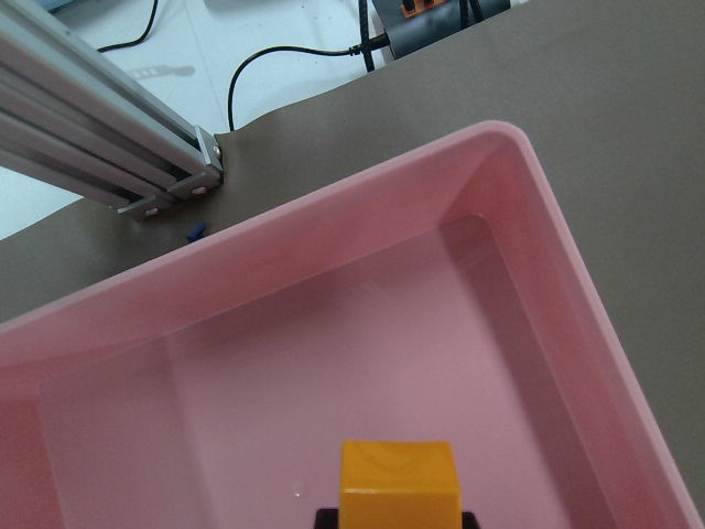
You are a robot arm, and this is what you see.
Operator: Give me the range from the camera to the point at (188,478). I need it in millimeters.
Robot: about 297 mm
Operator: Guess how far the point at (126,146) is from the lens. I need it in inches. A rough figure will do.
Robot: about 10 in
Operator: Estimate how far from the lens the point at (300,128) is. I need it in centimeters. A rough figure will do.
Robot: about 31 cm
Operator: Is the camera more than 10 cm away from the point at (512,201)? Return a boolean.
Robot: true
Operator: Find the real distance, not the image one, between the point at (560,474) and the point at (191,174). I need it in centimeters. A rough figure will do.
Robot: about 26 cm
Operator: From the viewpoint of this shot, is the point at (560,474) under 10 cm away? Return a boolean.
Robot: false
